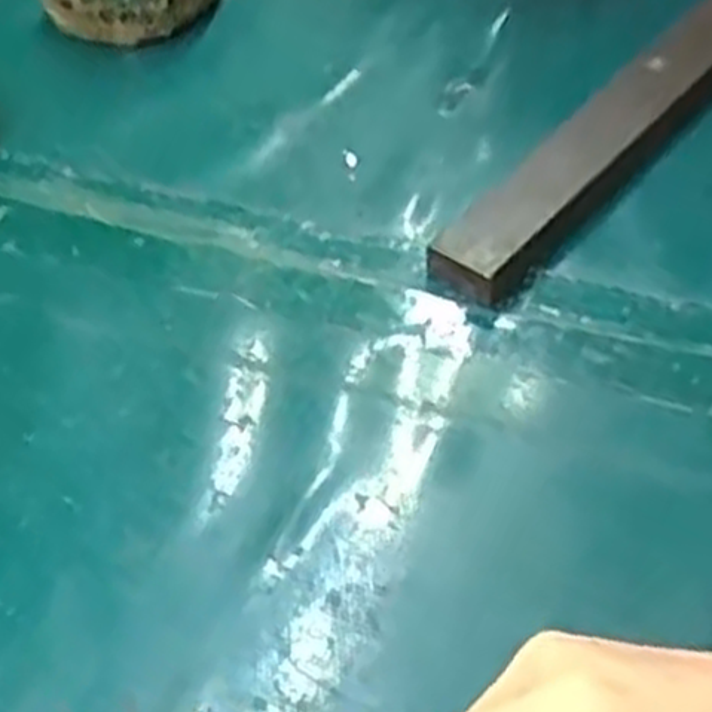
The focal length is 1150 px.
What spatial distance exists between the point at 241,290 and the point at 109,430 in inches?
3.00

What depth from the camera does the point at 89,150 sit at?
0.498 meters

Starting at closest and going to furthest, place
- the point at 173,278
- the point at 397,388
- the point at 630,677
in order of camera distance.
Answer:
the point at 630,677
the point at 397,388
the point at 173,278

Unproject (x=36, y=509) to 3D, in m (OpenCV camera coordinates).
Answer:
(-0.108, 0.052, 0.381)

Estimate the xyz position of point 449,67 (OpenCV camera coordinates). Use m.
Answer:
(0.041, -0.128, 0.517)

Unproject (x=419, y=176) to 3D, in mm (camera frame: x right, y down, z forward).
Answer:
(26, -74, 478)

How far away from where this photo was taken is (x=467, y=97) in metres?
0.508

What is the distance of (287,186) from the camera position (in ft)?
1.558

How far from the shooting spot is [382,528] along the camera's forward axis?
14.52 inches

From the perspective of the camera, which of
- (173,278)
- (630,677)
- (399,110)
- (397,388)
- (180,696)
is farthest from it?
(399,110)

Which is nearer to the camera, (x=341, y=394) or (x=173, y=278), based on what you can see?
(x=341, y=394)

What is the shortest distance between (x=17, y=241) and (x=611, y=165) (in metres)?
0.241

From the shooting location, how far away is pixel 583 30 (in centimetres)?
53.5

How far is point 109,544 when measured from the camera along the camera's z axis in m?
0.371

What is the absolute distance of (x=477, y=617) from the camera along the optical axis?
34.6 cm

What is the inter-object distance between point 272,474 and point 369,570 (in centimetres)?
4.9

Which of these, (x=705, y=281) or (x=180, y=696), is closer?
(x=180, y=696)

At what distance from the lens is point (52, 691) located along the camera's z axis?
1.107 ft

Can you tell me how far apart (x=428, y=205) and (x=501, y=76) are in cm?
8.8

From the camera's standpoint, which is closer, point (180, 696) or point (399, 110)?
point (180, 696)

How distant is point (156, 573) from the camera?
36.1 centimetres

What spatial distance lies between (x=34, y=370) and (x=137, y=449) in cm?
5.7

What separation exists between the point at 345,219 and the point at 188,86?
0.122 meters
